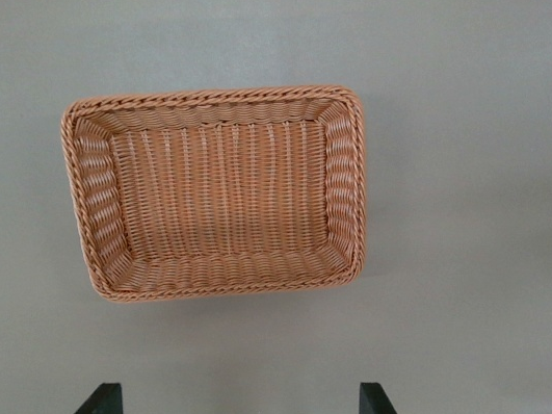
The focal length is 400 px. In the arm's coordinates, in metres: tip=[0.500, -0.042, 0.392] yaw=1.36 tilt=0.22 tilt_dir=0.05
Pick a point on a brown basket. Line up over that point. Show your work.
Brown basket: at (209, 192)
Spot straight below the gripper: (241, 200)
Error right in the picture ≈ -0.043 m
Error up in the picture ≈ 0.012 m
Picture right, in the arm's axes = (cos(yaw), sin(yaw)) = (cos(1.36), sin(1.36)) = (0.209, 0.978)
Picture up, in the arm's axes = (-sin(yaw), cos(yaw)) = (-0.978, 0.209)
Move = error right * picture right + error up * picture up = -0.043 * (0.209, 0.978) + 0.012 * (-0.978, 0.209) = (-0.021, -0.040) m
Target = tip + move = (0.500, -0.042) + (-0.021, -0.040) = (0.479, -0.082) m
Length of the move = sqrt((-0.021)^2 + (-0.040)^2) = 0.045 m
Lined up before moving (within 0.02 m)? 0.045 >= 0.02, so no
